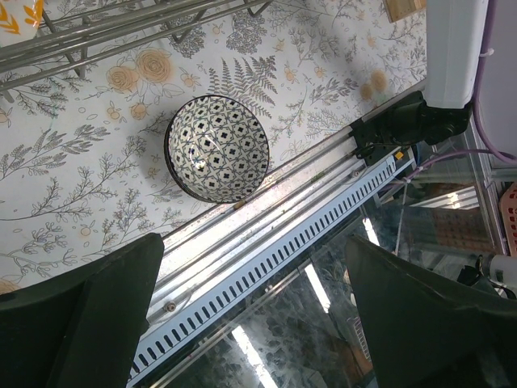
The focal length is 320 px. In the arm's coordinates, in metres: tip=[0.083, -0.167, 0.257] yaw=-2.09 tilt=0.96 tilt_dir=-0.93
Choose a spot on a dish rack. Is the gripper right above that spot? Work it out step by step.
Dish rack: at (63, 44)
Going straight down, the gripper lands at: (149, 210)
Offset right in the image ≈ -0.080 m
Offset up in the image ≈ 0.110 m
Image right, in the arm's axes = (cos(yaw), sin(yaw)) = (cos(-2.09), sin(-2.09)) = (-0.496, -0.868)
Image up, in the arm's axes = (-sin(yaw), cos(yaw)) = (0.868, -0.496)
Move = offset right × image right + offset up × image up = -0.080 × (-0.496, -0.868) + 0.110 × (0.868, -0.496) = (0.135, 0.015) m
Target = tip + move = (0.083, -0.167) + (0.135, 0.015) = (0.218, -0.152) m
Length of the move = √(0.135² + 0.015²) = 0.136 m
Lined up (within 0.02 m)? 0.136 ≥ 0.02, so no
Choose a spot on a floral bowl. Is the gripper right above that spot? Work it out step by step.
Floral bowl: at (216, 141)
Going straight down, the gripper lands at: (149, 210)
Offset right in the image ≈ 0.071 m
Offset up in the image ≈ 0.082 m
Image right, in the arm's axes = (cos(yaw), sin(yaw)) = (cos(-2.09), sin(-2.09)) = (-0.496, -0.868)
Image up, in the arm's axes = (-sin(yaw), cos(yaw)) = (0.868, -0.496)
Move = offset right × image right + offset up × image up = 0.071 × (-0.496, -0.868) + 0.082 × (0.868, -0.496) = (0.036, -0.102) m
Target = tip + move = (0.083, -0.167) + (0.036, -0.102) = (0.119, -0.269) m
Length of the move = √(0.036² + (-0.102)²) = 0.108 m
Lined up (within 0.02 m)? 0.108 ≥ 0.02, so no
